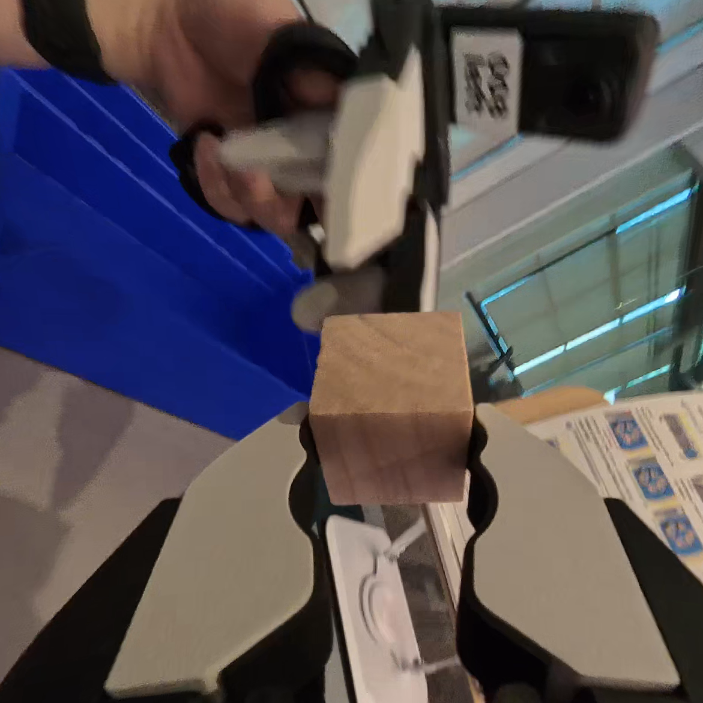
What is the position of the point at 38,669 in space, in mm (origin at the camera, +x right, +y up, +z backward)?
(-41, -42, -62)

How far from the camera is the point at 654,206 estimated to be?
162.33 inches

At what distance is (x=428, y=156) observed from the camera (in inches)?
8.28

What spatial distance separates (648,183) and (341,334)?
13.145 feet

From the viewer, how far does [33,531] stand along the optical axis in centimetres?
28.2

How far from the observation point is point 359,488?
127 mm

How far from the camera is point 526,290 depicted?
464.3 cm

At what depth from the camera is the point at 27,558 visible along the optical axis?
0.27 metres

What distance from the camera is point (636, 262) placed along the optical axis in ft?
15.21

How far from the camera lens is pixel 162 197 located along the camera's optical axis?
490 millimetres

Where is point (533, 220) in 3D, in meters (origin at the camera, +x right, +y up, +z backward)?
(1.254, 0.842, -3.325)

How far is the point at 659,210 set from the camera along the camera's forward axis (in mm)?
4167

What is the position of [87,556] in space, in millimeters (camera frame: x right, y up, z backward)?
(-160, -129, -299)
